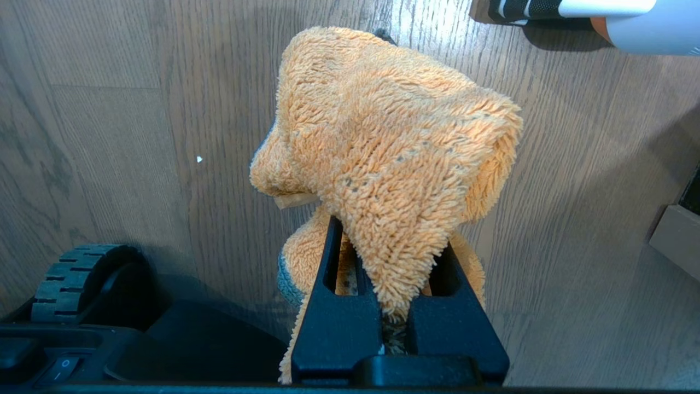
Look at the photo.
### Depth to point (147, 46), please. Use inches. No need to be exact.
15 in

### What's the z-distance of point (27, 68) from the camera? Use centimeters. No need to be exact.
39 cm

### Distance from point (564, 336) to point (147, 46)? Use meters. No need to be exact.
0.66 m

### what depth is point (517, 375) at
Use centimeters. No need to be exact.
56 cm

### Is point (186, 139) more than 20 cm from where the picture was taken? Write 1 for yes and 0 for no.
1

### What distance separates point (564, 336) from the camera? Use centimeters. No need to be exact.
52 cm

